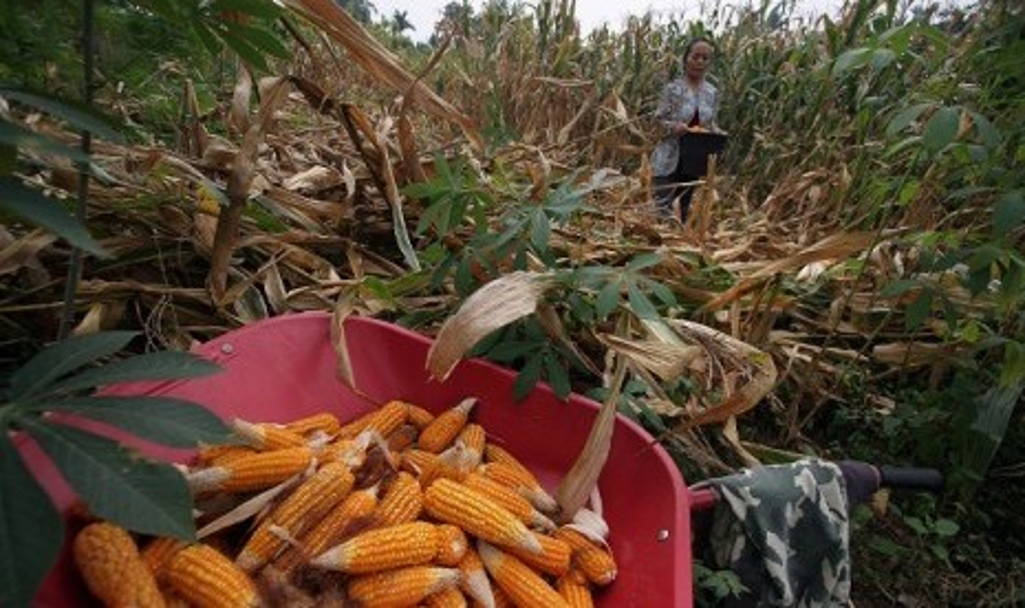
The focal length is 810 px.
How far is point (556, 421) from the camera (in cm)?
125.9
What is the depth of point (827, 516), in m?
1.164
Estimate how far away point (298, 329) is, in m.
1.331
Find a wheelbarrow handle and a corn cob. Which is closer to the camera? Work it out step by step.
Wheelbarrow handle: at (911, 479), depth ≈ 119.1 cm
Corn cob: at (382, 549), depth ≈ 99.2 cm
Compare the depths: 99.2 < 119.1
Answer: corn cob
